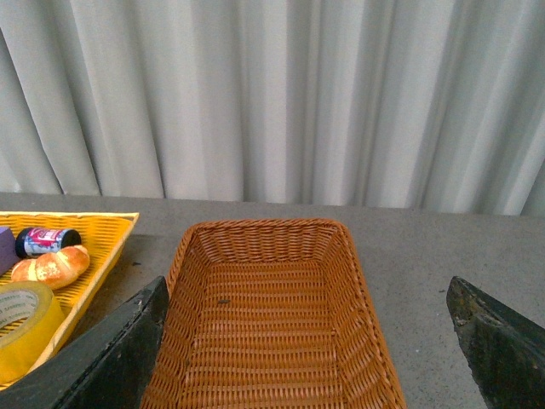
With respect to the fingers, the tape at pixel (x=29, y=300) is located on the left.
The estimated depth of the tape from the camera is 15.7 inches.
